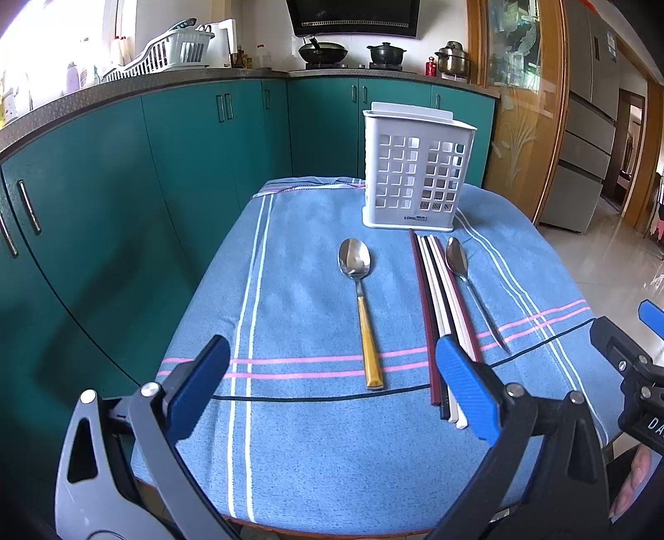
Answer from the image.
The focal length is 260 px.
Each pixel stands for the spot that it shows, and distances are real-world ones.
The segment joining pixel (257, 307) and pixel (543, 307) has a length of 33.1 centimetres.
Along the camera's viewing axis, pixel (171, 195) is 55.3 centimetres out.
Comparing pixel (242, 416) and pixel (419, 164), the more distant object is pixel (419, 164).
